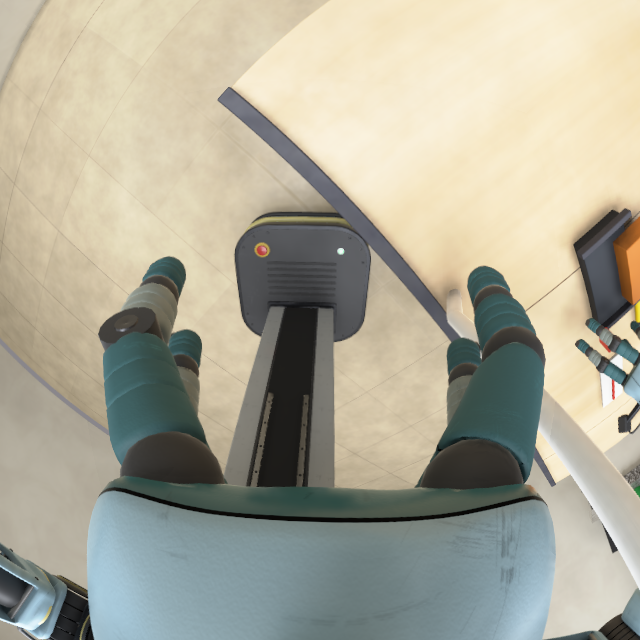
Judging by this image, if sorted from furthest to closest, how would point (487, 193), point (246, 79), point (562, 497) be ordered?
1. point (562, 497)
2. point (487, 193)
3. point (246, 79)

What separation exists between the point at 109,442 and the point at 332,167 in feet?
9.252

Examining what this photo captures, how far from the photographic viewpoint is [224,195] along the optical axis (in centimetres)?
105.4

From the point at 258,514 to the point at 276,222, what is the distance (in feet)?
3.056

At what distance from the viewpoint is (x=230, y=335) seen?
142.1cm

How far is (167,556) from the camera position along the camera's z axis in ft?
0.081

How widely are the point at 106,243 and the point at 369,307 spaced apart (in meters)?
1.254

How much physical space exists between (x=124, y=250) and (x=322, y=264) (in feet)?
3.084

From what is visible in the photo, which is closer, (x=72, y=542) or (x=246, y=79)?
(x=246, y=79)

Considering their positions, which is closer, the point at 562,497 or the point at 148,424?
the point at 148,424

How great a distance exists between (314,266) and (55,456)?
97.80 inches

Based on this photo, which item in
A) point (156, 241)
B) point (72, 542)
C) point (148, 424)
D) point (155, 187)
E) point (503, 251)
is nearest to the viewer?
point (148, 424)

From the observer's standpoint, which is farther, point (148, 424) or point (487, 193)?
point (487, 193)

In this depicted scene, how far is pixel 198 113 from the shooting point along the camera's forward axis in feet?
2.862

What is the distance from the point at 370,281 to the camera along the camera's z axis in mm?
1243

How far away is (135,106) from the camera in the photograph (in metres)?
0.829

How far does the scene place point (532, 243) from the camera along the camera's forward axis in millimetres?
332

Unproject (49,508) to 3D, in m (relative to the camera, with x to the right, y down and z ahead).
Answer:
(-1.987, 1.385, 1.306)

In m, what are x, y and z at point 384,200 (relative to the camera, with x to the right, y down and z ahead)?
(0.072, -0.133, 0.319)

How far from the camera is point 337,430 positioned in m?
1.810

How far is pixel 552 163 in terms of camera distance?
27.0 centimetres

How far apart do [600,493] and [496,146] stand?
345 mm

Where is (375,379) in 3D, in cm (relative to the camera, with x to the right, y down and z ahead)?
(28.8, 30.9, 155.2)
